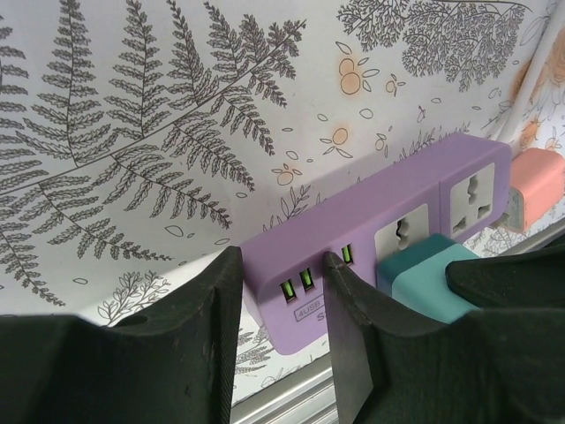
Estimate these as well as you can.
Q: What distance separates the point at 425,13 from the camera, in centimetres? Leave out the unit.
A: 16.3
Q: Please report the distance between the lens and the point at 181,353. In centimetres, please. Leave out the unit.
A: 6.1
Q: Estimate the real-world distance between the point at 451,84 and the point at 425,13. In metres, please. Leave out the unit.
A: 0.042
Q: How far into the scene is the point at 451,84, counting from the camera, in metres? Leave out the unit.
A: 0.188
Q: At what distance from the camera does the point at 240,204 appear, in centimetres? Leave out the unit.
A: 15.4
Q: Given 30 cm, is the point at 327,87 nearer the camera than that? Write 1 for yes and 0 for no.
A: 1
